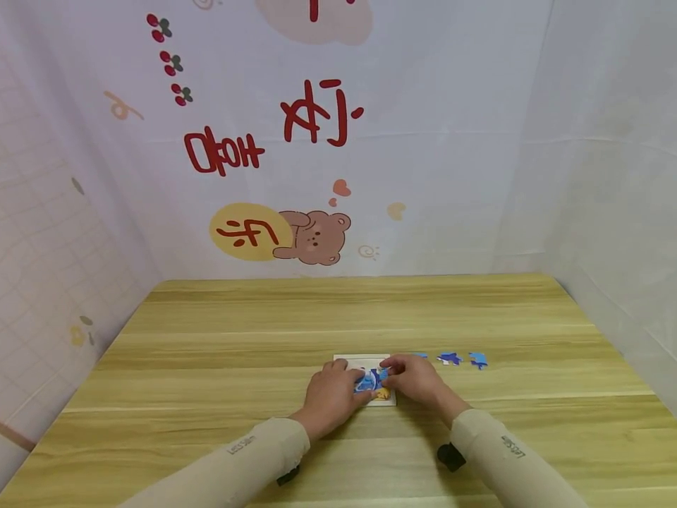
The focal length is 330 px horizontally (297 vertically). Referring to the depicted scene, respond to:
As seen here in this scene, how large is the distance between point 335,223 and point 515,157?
1.317ft

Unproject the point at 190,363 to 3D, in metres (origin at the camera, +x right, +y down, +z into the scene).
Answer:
(-0.277, 0.229, 0.640)

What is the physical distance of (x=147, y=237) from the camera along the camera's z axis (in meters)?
0.73

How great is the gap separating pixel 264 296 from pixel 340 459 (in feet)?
1.35

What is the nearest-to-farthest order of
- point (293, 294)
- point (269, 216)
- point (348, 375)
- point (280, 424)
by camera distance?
1. point (280, 424)
2. point (348, 375)
3. point (269, 216)
4. point (293, 294)

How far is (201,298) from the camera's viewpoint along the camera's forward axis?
778 millimetres

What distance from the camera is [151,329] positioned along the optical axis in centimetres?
70.9

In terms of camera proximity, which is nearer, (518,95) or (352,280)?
(518,95)

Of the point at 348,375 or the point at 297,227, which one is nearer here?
the point at 348,375

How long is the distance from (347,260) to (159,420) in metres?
0.49

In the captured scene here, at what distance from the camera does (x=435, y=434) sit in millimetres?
501

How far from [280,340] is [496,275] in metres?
0.55

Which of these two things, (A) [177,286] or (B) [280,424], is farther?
(A) [177,286]

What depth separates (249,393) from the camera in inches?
23.30

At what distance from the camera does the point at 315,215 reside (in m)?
0.72

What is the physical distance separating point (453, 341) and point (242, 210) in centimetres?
53.1

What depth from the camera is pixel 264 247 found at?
2.534 feet

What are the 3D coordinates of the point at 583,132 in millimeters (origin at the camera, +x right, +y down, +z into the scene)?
(467, -258, 600)

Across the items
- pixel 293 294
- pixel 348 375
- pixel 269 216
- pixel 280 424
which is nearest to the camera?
pixel 280 424

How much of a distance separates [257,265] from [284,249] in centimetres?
8.6

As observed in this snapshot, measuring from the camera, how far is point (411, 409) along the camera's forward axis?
54.2 cm

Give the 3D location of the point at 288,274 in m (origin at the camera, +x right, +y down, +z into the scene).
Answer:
(-0.123, 0.058, 0.835)

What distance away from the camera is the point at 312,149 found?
61.6 centimetres
